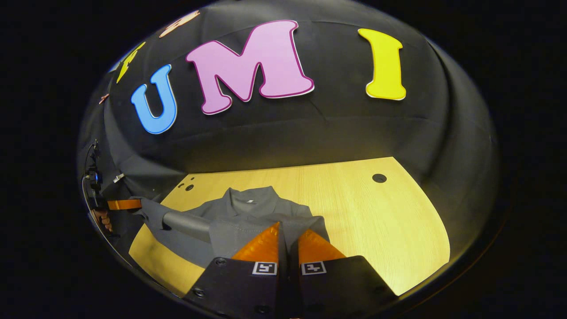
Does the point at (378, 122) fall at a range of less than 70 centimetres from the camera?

yes

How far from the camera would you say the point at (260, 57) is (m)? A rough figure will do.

In camera coordinates, the point at (260, 57) has a depth of 0.28 metres.

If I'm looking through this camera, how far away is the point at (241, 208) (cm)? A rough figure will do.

The distance from the camera to the point at (241, 208) is 42 centimetres.

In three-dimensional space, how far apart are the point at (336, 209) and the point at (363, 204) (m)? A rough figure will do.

As the crow flies, the point at (336, 209) to the point at (363, 204) is 0.08 metres.

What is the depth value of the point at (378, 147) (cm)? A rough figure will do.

Relative to the camera, the point at (378, 147) sits at a depth of 46 centimetres.

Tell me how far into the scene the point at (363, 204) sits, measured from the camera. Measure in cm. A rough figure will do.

Looking through the camera, the point at (363, 204) is about 33 centimetres away.

